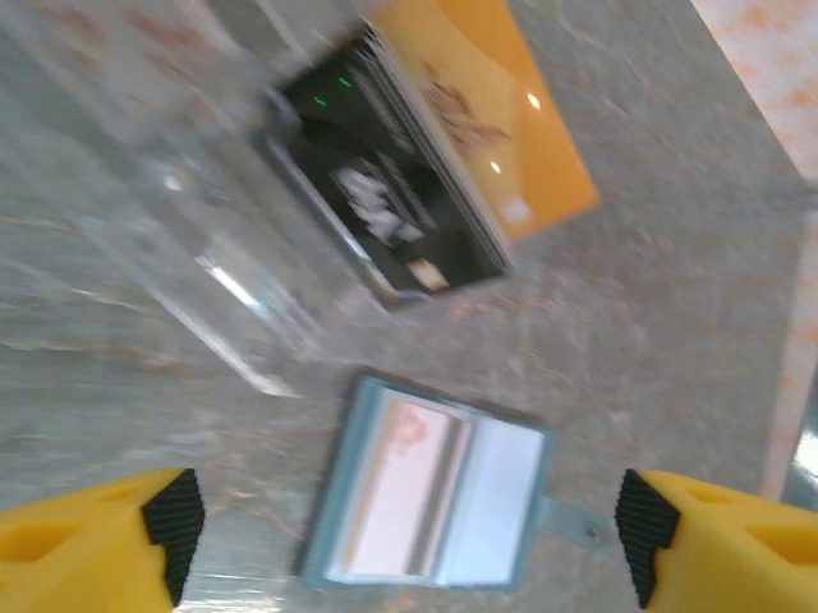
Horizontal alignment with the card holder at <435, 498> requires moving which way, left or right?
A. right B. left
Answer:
A.
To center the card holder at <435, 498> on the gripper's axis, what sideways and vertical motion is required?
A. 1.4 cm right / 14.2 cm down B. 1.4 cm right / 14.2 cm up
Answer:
A.
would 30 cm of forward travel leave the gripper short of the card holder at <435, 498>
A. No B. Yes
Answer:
A.
